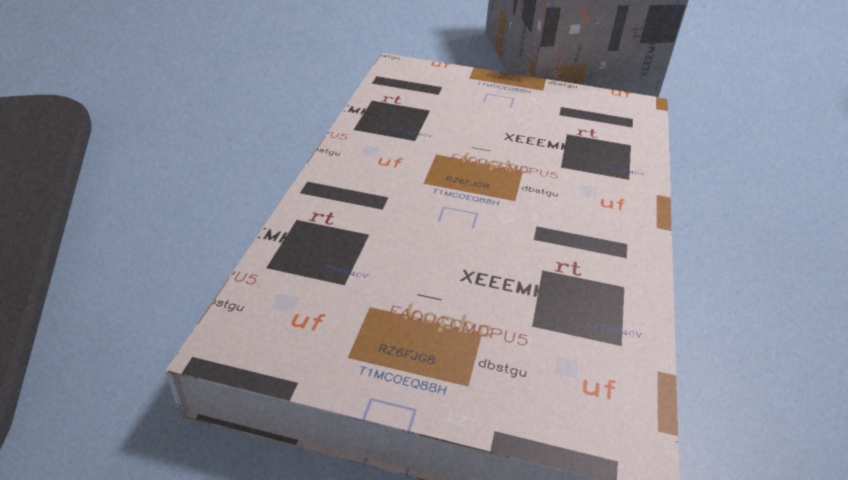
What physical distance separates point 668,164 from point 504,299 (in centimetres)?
11.4

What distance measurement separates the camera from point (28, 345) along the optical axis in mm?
227

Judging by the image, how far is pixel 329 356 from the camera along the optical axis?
0.205 meters

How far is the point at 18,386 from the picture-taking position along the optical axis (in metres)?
0.215

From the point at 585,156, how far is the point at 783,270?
0.093 m

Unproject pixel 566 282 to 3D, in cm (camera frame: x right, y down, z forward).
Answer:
(4.9, 1.5, 23.3)

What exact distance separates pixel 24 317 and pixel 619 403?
0.197 metres

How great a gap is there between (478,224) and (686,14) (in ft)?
1.025

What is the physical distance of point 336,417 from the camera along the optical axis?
0.196 m

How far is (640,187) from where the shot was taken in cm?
27.7

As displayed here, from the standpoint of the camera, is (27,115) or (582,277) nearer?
(582,277)

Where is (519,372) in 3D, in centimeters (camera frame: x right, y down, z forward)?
(2.9, 4.0, 20.4)

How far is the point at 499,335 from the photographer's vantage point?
21.4 cm

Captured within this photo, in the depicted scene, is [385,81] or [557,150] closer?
[557,150]

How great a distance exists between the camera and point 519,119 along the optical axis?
1.025 feet

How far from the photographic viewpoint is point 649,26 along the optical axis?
33.9 centimetres

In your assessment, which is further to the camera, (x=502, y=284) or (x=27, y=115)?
(x=27, y=115)

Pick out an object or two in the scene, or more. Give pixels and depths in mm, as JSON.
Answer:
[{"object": "book", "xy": [459, 287], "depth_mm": 229}]
